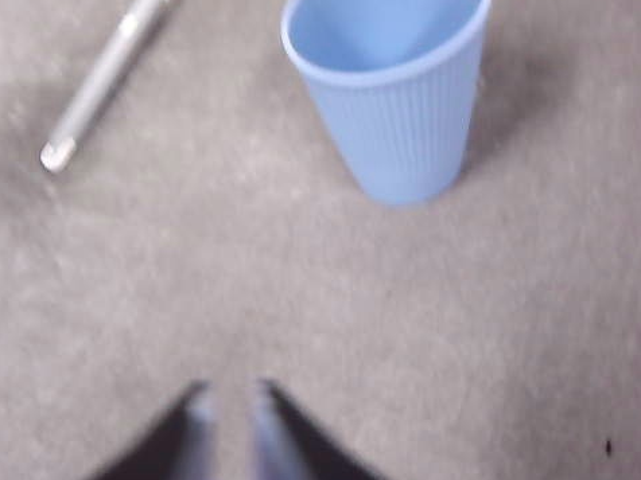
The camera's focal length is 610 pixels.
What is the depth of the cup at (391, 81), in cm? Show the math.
Real size ≈ 7.2 cm
Edge pixels: (305, 81), (477, 81)
Apparent size = 477 − 305 = 172 px
Distance from the camera = focal length × real size ÷ apparent size = 610 × 7.2 ÷ 172 = 25.5 cm
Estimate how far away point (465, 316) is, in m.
0.284
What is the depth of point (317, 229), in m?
0.334
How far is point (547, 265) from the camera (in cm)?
28.2
